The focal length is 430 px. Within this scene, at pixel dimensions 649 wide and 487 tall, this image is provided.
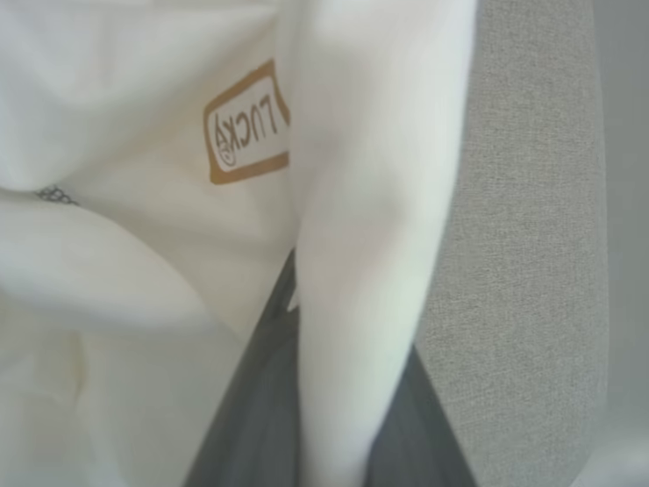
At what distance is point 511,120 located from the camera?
8.91 inches

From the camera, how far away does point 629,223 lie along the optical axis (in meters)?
0.762

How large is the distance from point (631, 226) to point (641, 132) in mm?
173

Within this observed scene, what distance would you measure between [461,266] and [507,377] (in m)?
0.067

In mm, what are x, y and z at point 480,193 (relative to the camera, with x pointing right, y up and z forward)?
(79, 26, 221)

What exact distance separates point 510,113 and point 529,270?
0.084 metres

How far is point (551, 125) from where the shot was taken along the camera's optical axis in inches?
9.30

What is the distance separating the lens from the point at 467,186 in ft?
0.721

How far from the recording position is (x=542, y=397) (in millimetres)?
246

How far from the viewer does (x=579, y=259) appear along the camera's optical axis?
0.248m

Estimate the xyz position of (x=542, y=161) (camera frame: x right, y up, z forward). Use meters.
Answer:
(0.118, 0.044, 0.234)

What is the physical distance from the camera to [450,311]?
219mm

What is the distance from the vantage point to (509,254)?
0.231 meters

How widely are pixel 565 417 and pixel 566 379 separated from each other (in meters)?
0.022

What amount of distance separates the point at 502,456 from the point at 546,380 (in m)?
0.048

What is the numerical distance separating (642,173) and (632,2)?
0.335m

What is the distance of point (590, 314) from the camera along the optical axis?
25.6 centimetres

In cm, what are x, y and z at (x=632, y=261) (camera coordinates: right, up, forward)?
(53.9, -3.2, 76.6)
